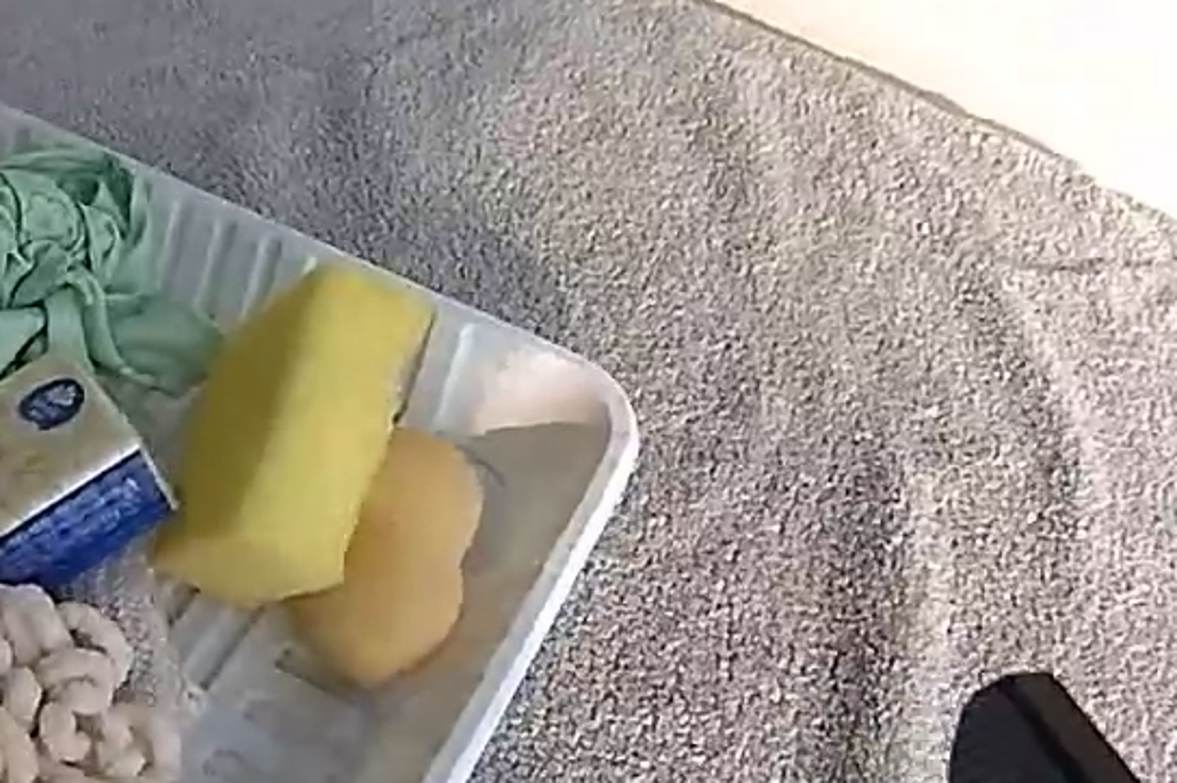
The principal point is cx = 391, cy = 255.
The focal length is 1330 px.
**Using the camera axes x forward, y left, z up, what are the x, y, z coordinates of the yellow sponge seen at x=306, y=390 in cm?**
(26.7, 1.9, -1.7)

